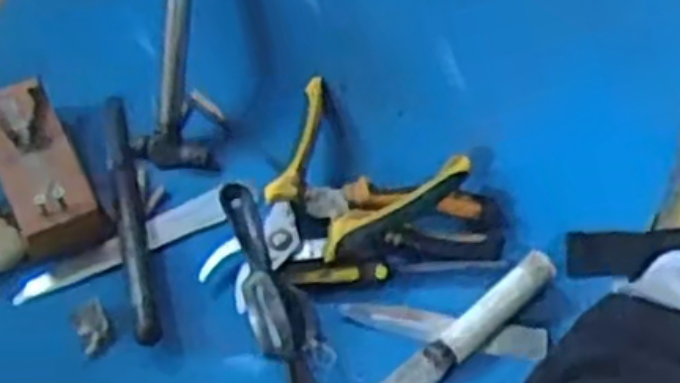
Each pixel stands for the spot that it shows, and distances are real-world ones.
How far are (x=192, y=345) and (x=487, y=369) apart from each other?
194 mm

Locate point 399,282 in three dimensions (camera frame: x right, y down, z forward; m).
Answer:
(0.040, 0.062, 0.708)

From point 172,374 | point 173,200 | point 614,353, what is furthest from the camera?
point 173,200

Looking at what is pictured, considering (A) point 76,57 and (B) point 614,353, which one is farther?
(A) point 76,57

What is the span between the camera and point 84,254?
71.5 cm

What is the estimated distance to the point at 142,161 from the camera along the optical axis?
2.488 ft

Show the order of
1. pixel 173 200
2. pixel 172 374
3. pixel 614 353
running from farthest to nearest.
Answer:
pixel 173 200, pixel 172 374, pixel 614 353

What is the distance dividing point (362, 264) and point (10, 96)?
28.3 centimetres

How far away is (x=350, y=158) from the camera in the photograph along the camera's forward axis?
796mm

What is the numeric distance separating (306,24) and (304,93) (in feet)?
0.180

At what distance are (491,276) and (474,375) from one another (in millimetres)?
76

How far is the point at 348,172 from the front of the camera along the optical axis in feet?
2.619

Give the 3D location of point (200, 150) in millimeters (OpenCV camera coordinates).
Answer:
(-103, -30, 754)

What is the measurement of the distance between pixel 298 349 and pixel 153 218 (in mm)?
152

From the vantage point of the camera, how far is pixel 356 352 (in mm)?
676

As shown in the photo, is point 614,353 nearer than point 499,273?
Yes

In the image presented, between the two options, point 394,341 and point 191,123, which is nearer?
point 394,341

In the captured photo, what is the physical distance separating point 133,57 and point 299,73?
13.7 cm

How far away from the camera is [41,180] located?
2.283 feet

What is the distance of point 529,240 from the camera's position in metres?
0.742

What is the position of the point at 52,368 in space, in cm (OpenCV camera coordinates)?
(-18.5, 11.4, 65.5)

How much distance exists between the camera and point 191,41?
742mm

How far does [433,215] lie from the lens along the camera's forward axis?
73.5 centimetres
